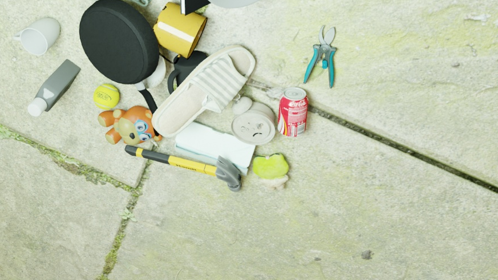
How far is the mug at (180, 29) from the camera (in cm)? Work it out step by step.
Endpoints: (157, 19), (199, 39)
Real size ≈ 10.2 cm
Apparent size = √((199 − 157)² + (39 − 19)²) = 47 px
Focal length ≈ 520 px
Depth = focal length × real size ÷ apparent size = 520 × 10.2 ÷ 47 = 112.9 cm
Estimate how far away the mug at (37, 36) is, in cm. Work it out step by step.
Endpoints: (55, 18), (24, 49)
Real size ≈ 10.5 cm
Apparent size = √((55 − 24)² + (49 − 18)²) = 44 px
Depth = focal length × real size ÷ apparent size = 520 × 10.5 ÷ 44 = 124.1 cm
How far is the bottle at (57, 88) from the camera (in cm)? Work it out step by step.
Endpoints: (74, 64), (30, 114)
Real size ≈ 16.6 cm
Apparent size = √((74 − 30)² + (114 − 64)²) = 67 px
Depth = focal length × real size ÷ apparent size = 520 × 16.6 ÷ 67 = 128.8 cm
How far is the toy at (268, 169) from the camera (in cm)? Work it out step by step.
Endpoints: (252, 169), (289, 169)
Real size ≈ 9.3 cm
Apparent size = 289 − 252 = 37 px
Depth = focal length × real size ÷ apparent size = 520 × 9.3 ÷ 37 = 130.7 cm
